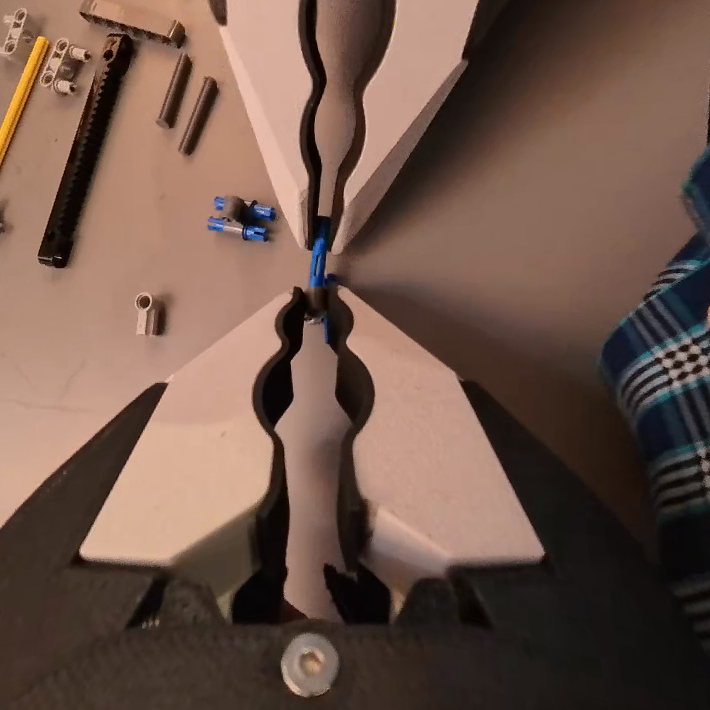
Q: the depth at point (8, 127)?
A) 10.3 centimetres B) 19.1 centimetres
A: B) 19.1 centimetres
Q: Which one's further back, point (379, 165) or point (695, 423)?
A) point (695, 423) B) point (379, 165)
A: B) point (379, 165)
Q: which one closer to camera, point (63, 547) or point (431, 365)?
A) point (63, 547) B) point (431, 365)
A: A) point (63, 547)
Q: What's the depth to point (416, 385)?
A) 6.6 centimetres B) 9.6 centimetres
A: B) 9.6 centimetres
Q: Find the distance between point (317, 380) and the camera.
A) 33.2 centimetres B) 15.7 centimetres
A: B) 15.7 centimetres
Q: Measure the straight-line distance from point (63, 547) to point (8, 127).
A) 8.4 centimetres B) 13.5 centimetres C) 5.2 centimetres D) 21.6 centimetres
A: D) 21.6 centimetres
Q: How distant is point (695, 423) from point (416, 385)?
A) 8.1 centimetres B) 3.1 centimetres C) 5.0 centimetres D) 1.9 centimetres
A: C) 5.0 centimetres
